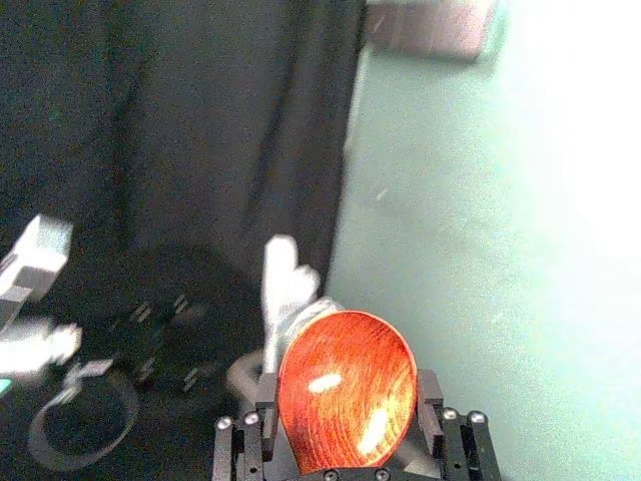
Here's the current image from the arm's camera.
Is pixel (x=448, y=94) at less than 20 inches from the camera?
no
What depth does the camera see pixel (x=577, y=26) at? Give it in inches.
around 22.8 inches
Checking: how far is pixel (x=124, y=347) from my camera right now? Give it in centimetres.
around 38.4 centimetres
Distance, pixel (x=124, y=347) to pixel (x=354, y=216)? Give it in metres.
around 0.644 metres
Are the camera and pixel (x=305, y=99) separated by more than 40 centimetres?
yes
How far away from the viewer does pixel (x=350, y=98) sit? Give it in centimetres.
around 86.0 centimetres
